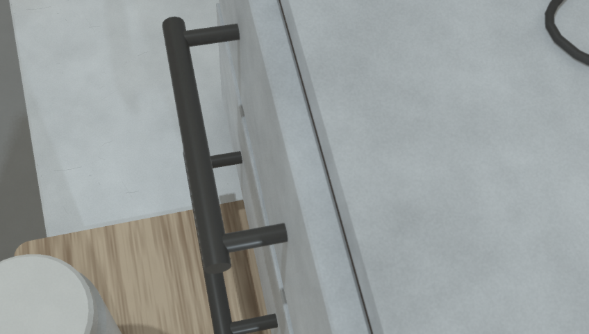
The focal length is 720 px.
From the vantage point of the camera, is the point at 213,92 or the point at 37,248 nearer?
the point at 37,248

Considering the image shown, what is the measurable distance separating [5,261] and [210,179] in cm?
11.6

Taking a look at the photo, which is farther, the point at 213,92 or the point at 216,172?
the point at 213,92

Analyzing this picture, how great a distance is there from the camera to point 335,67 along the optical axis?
10.00 inches

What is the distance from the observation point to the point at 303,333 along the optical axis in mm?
295

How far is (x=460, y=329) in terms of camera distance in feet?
0.689

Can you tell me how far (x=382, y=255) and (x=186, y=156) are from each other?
11.9cm

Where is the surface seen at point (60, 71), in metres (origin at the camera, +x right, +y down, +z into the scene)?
(-0.183, -0.075, 0.560)

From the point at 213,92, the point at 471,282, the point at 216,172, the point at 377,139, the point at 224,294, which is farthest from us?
the point at 213,92

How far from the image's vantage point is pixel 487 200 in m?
0.231

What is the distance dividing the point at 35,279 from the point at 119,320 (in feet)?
0.449

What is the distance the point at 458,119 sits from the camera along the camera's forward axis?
246 millimetres

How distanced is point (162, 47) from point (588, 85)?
38.9 cm

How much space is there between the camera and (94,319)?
0.336 m

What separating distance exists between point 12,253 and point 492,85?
1315mm

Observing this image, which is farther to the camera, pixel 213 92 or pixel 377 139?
pixel 213 92

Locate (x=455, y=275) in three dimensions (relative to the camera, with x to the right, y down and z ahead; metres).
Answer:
(0.049, 0.033, 0.218)

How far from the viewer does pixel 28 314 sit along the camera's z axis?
1.080 feet

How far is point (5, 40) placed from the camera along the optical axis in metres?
1.644

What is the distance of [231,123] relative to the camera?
1.586 feet

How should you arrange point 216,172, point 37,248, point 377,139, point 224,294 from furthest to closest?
point 216,172 > point 37,248 > point 224,294 > point 377,139

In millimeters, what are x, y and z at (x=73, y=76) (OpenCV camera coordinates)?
(-172, -71, 558)

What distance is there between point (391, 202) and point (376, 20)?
0.075 m
